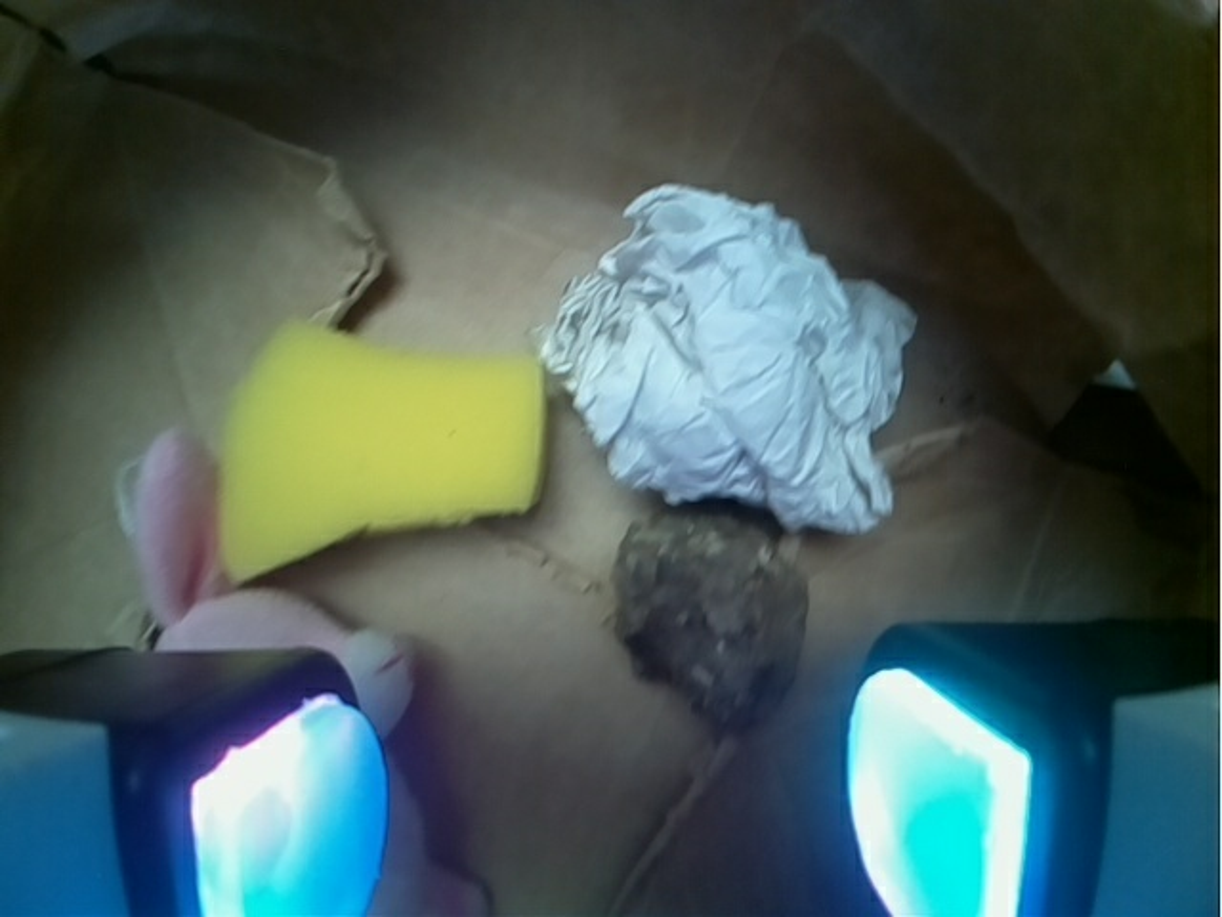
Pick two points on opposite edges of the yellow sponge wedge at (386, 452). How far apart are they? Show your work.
True size ≈ 5.3 cm
Opposite edges: (222, 452), (541, 452)
Size in the image = 541 - 222 = 319 px
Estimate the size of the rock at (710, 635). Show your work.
True size ≈ 3.4 cm
Opposite edges: (710, 511), (710, 721)
Size in the image = 721 - 511 = 210 px
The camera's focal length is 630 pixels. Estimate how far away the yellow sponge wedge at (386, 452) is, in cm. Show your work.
Depth = focal length · true size / size in the image = 630 · 5.3 / 319 = 10.5 cm
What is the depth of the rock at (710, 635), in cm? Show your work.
Depth = focal length · true size / size in the image = 630 · 3.4 / 210 = 10.2 cm
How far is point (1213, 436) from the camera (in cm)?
6.5
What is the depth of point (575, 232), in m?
0.133
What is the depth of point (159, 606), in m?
0.099
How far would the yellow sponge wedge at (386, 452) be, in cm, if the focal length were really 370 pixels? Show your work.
Depth = focal length · true size / size in the image = 370 · 5.3 / 319 = 6.1 cm
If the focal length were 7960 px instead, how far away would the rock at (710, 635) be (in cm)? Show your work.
Depth = focal length · true size / size in the image = 7960 · 3.4 / 210 = 128.9 cm
